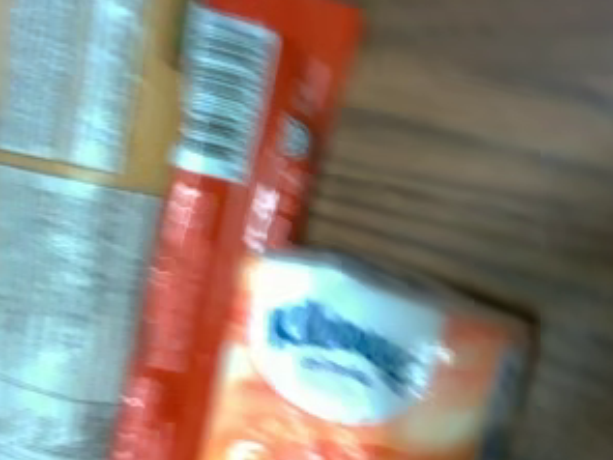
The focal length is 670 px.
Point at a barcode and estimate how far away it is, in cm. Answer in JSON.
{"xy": [230, 44], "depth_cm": 13.6}
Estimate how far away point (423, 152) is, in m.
0.14
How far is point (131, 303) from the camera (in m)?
0.15
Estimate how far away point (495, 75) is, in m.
0.13
